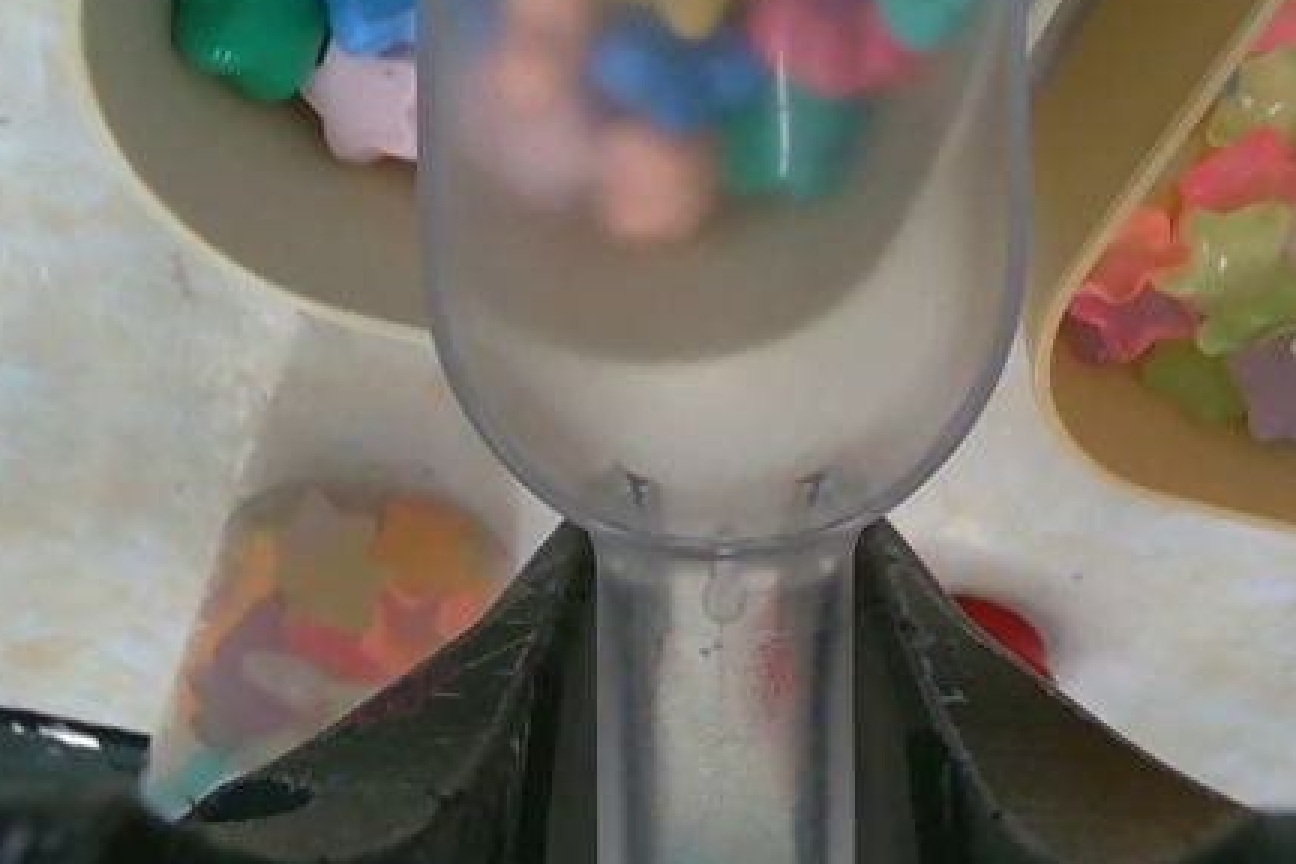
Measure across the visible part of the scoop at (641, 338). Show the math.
Real size ≈ 5.3 cm
Opposite edges: (437, 340), (1010, 335)
Size in pixels = √((1010 - 437)² + (340 - 335)²) = 573 px
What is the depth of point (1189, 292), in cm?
19.9
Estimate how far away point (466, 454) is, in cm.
25.9
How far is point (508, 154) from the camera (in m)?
0.11
